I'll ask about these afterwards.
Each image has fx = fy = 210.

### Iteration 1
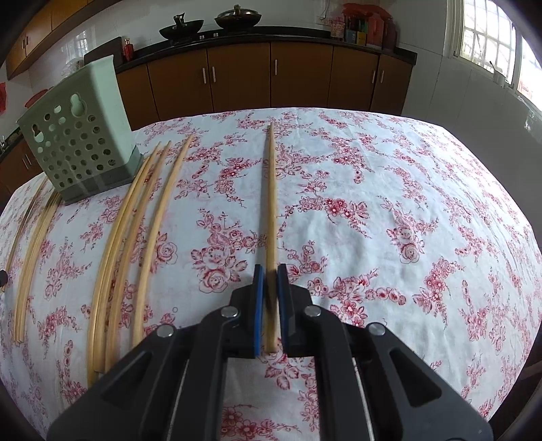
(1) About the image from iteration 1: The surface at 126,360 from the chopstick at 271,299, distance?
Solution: Looks like 0.088m.
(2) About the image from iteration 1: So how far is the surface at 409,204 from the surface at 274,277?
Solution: Somewhere around 0.155m.

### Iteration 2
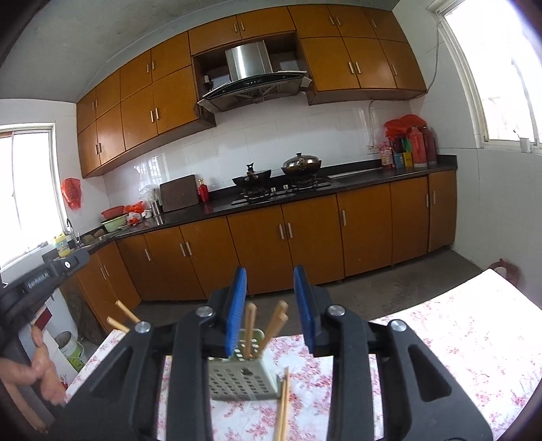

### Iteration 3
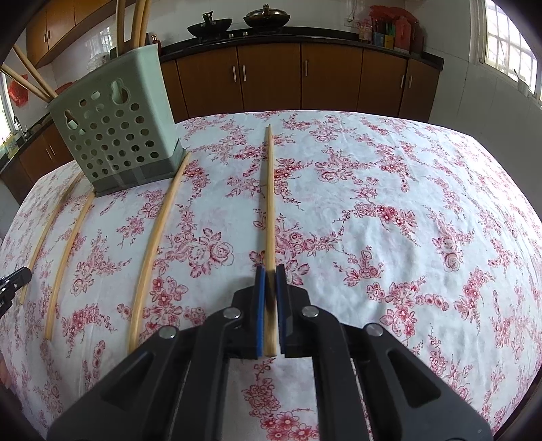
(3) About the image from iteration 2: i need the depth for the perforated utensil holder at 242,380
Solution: Maybe 0.246m.

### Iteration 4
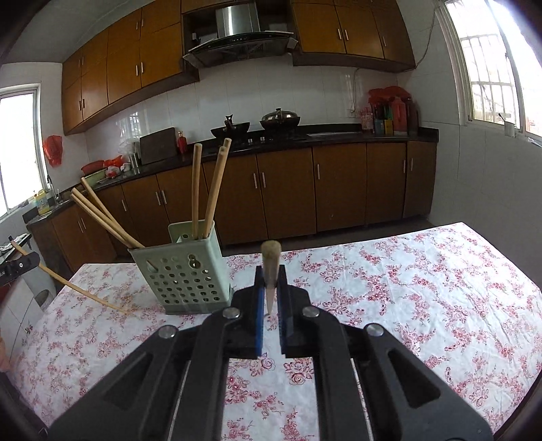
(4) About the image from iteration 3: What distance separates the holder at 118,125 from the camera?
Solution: It's roughly 0.146m from the lens.
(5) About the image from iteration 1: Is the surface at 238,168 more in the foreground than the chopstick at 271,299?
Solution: No.
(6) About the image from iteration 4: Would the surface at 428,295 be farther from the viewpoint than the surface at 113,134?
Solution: No.
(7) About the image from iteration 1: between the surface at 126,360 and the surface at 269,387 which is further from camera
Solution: It's the surface at 269,387.
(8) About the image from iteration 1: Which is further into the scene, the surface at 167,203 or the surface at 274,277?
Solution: Farther: the surface at 167,203
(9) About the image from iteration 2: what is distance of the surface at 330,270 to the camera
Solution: 1.493m, roughly.
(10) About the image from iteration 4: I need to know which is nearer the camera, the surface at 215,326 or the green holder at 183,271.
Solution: Should be the surface at 215,326.
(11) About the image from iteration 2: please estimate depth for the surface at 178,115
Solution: Approximately 1.414m.
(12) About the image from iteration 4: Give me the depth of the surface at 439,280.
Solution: It's about 0.289m away.
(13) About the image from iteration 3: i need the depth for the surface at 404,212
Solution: The depth is 0.161m.
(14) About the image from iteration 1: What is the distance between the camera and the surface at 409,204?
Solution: Roughly 0.175m from the viewpoint.
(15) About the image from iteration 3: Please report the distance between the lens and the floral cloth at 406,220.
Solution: The camera is 0.155m from the floral cloth at 406,220.
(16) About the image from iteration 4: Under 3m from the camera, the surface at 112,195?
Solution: Yes.
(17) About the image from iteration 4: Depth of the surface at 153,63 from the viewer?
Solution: Looks like 1.136m.
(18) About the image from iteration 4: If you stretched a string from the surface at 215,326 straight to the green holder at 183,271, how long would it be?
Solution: Looks like 0.232m.
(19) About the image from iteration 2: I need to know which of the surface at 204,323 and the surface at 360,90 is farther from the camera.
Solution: The surface at 360,90 is further away.
